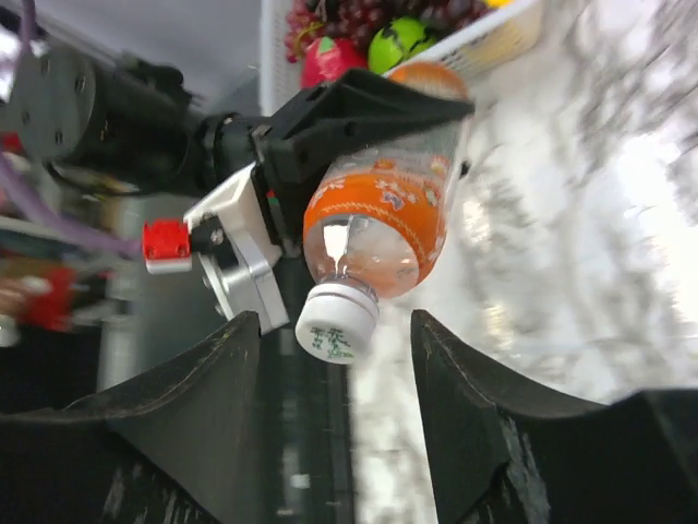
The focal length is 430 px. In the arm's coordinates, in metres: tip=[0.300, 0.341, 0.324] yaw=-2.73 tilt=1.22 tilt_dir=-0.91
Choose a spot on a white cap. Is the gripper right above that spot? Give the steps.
White cap: at (338, 319)
Spot straight below the gripper: (357, 325)
Gap right in the image ≈ -0.006 m
Gap up in the image ≈ 0.003 m
Image right, in the arm's axes = (cos(yaw), sin(yaw)) = (cos(-2.73), sin(-2.73)) = (-0.916, -0.400)
Image up, in the arm's axes = (-sin(yaw), cos(yaw)) = (0.400, -0.916)
Move = gap right × image right + gap up × image up = -0.006 × (-0.916, -0.400) + 0.003 × (0.400, -0.916) = (0.007, 0.000) m
Target = tip + move = (0.300, 0.341) + (0.007, 0.000) = (0.307, 0.341) m
Length of the move = √(0.007² + 0.000²) = 0.007 m
Lined up (within 0.02 m)? 0.007 < 0.02, so yes
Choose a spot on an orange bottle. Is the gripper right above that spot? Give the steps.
Orange bottle: at (374, 224)
Spot straight below the gripper: (357, 325)
Gap right in the image ≈ -0.002 m
Gap up in the image ≈ 0.046 m
Image right, in the arm's axes = (cos(yaw), sin(yaw)) = (cos(-2.73), sin(-2.73)) = (-0.916, -0.400)
Image up, in the arm's axes = (-sin(yaw), cos(yaw)) = (0.400, -0.916)
Move = gap right × image right + gap up × image up = -0.002 × (-0.916, -0.400) + 0.046 × (0.400, -0.916) = (0.020, -0.041) m
Target = tip + move = (0.300, 0.341) + (0.020, -0.041) = (0.320, 0.300) m
Length of the move = √(0.020² + (-0.041)²) = 0.046 m
Lined up (within 0.02 m)? 0.046 ≥ 0.02, so no
